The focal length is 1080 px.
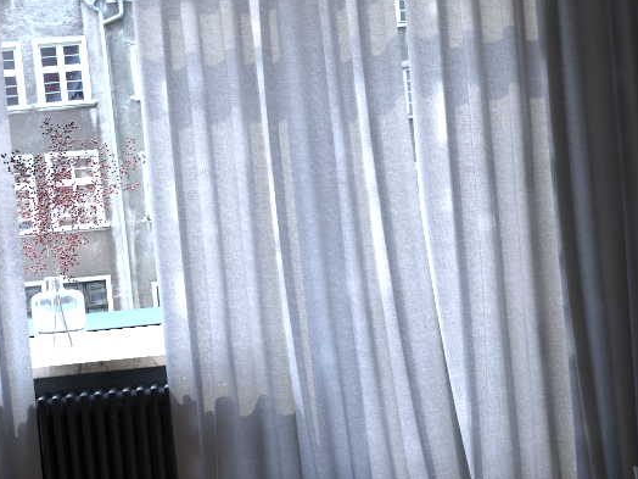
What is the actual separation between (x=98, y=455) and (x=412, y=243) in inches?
50.6

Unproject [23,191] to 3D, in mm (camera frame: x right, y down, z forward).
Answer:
(-1058, -170, 3846)

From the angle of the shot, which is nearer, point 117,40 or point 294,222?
point 294,222

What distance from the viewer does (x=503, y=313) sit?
3596mm

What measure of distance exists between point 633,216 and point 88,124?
75.7 inches

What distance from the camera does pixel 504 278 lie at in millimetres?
3583

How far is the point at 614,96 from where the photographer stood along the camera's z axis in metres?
3.59

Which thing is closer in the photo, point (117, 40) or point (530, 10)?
point (530, 10)

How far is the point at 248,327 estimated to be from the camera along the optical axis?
353cm

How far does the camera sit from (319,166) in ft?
11.5

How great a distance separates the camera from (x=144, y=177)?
3884 millimetres

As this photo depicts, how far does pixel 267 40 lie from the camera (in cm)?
348

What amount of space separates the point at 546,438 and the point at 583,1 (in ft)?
4.80

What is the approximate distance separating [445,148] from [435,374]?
75 centimetres

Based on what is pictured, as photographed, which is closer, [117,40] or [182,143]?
[182,143]

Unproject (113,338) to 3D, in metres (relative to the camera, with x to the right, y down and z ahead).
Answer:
(-0.74, 0.35, 3.87)

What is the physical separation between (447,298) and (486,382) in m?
0.31

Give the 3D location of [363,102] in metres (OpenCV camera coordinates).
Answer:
(0.15, -0.45, 3.56)

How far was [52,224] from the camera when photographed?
12.7ft

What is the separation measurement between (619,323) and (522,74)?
2.91 feet

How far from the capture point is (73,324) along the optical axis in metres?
3.65
